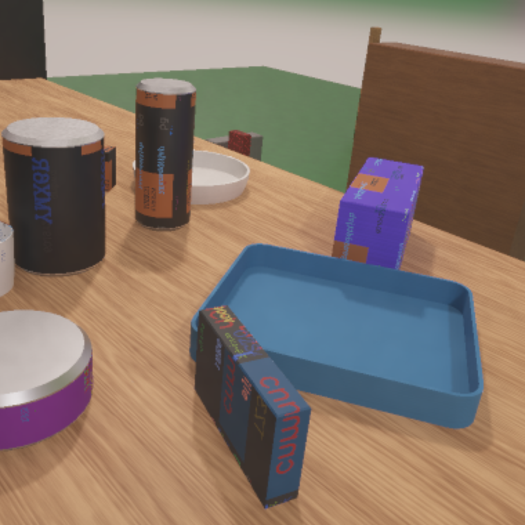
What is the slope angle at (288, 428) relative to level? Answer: approximately 90 deg
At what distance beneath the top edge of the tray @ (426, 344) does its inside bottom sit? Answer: approximately 0.020 m
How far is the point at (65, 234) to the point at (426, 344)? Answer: approximately 0.274 m
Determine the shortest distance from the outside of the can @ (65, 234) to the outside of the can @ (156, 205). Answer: approximately 0.053 m
